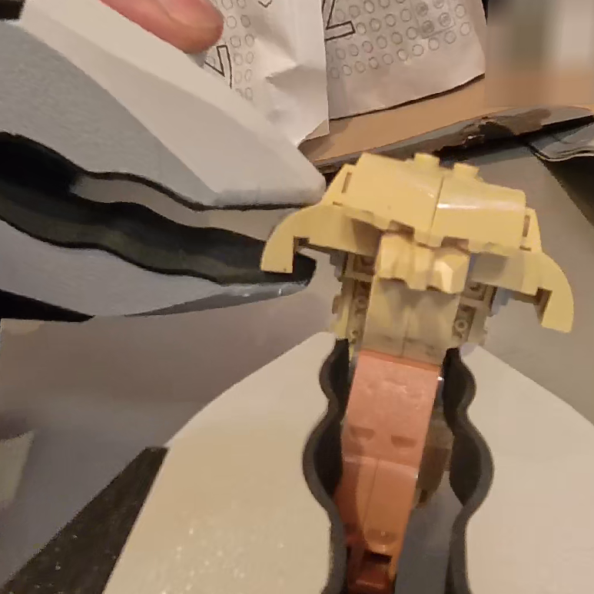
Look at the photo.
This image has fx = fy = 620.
### Camera distance of the point at column 290, row 280? Answer in centimetres.
I'd say 13.7 centimeters.

### What depth does the camera see the point at column 386, row 315 at? Answer in centimetres.
11.2 centimeters.

### Camera distance of the point at column 205, row 297? Answer in centimetres.
The point at column 205, row 297 sits about 14.2 centimeters away.

### What distance separates the point at column 290, row 280 from the point at column 386, row 315? Answer in centimetres.
They're about 3.1 centimeters apart.

